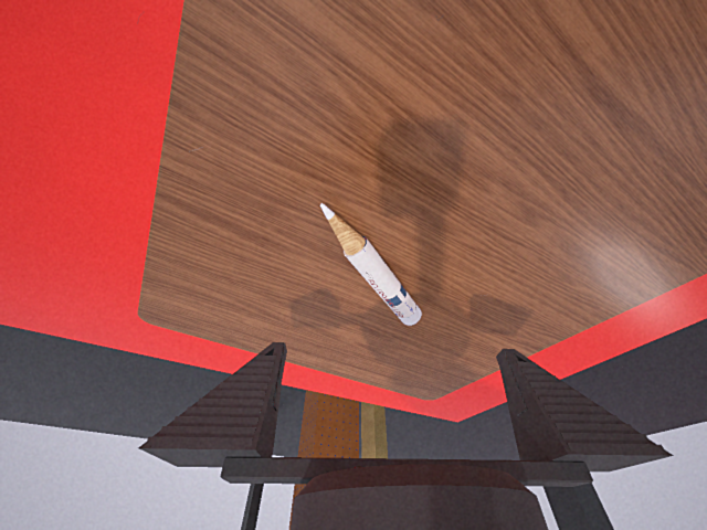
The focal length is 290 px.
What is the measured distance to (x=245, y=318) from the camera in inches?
9.15

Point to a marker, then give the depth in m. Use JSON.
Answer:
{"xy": [373, 269], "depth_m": 0.170}

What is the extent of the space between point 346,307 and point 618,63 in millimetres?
191

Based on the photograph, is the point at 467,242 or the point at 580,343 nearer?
the point at 467,242

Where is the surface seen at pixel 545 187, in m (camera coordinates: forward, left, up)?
(0.149, -0.100, 0.041)

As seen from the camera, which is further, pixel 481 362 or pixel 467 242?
pixel 481 362

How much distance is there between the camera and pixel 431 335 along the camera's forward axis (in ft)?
0.812

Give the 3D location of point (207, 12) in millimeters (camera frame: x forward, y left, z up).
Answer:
(102, 52, 90)

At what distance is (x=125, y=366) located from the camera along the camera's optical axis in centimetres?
211.8

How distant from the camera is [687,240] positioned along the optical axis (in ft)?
0.565

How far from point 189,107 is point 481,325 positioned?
0.240m

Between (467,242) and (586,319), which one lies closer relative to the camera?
(467,242)

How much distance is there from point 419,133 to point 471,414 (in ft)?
1.267

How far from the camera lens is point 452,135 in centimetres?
13.1

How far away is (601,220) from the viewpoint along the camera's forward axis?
0.163 metres

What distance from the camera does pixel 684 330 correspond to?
173.8cm

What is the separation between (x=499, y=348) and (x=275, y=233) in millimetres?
224

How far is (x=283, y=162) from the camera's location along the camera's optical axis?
141 millimetres
